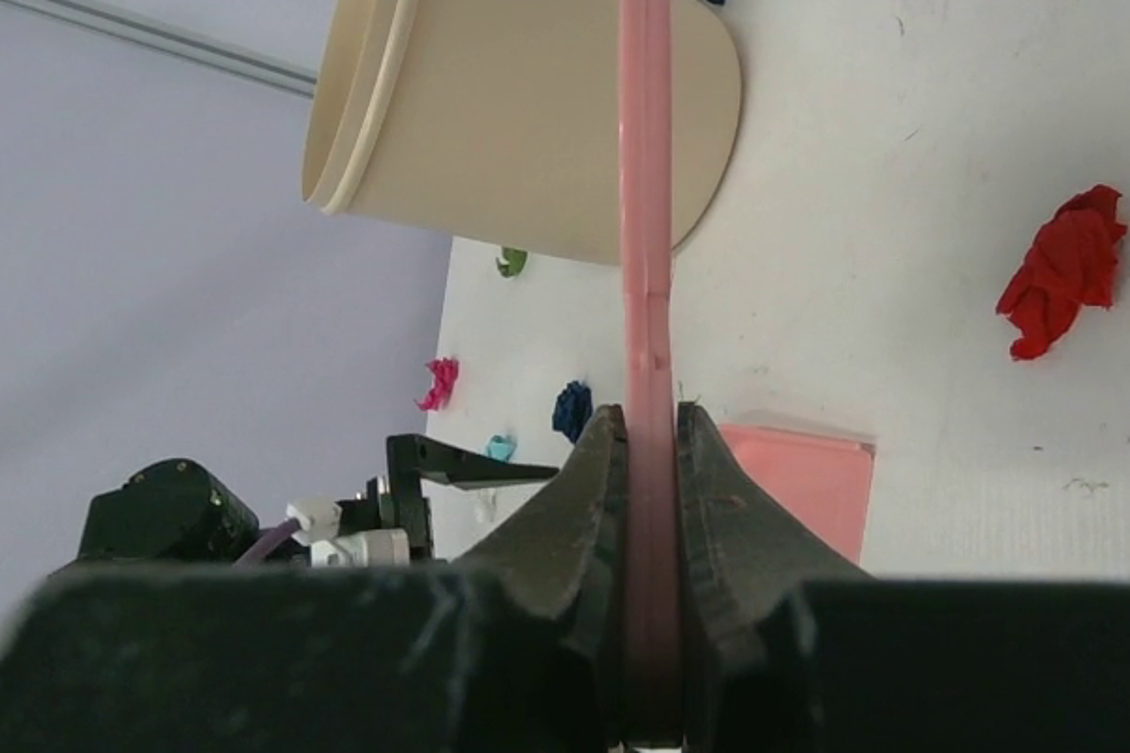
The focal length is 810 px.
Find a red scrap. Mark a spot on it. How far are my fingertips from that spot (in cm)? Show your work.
Where the fingertips would meet: at (650, 416), depth ≈ 14.9 cm
Red scrap: at (1061, 282), depth ≈ 30.8 cm
Ahead = object depth - fingertip depth = 30.8 - 14.9 = 15.9 cm
Right of the fingertips ≈ 15.6 cm
Down from the fingertips ≈ -3.2 cm
Straight-line distance = √(ahead² + right² + down²) = √(15.9² + 15.6² + (-3.2)²) = 22.5 cm
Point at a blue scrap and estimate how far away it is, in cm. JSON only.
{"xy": [575, 389], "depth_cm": 67.2}
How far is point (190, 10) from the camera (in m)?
0.98
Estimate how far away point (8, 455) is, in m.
0.91
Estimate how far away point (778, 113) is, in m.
0.52
